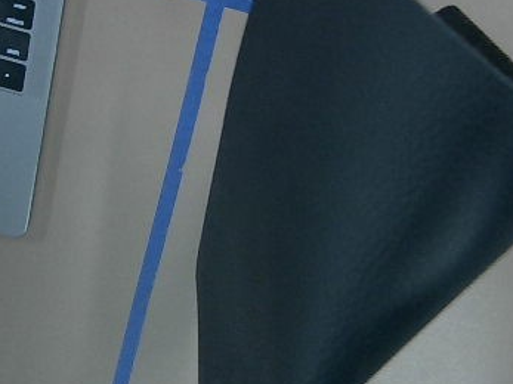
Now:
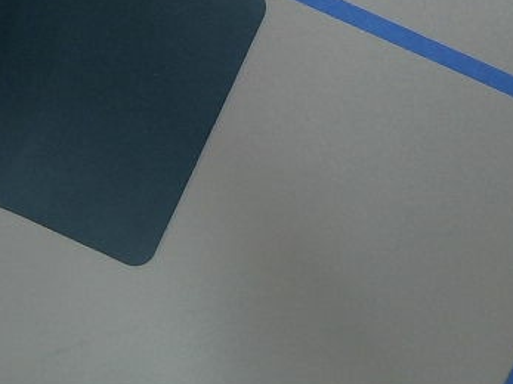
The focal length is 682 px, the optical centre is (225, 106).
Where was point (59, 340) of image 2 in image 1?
out of view
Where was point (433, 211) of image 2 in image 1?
out of view
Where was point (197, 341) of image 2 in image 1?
out of view
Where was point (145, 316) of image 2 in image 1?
out of view
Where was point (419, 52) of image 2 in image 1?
out of view
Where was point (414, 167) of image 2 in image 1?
out of view
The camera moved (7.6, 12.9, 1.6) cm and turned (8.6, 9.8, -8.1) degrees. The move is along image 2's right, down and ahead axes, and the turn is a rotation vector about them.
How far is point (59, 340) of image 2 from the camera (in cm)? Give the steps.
In image 1: out of view, so can't triangulate
Estimated depth ≈ 38.3 cm
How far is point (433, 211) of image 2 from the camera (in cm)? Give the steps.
In image 1: out of view, so can't triangulate
Estimated depth ≈ 37.0 cm
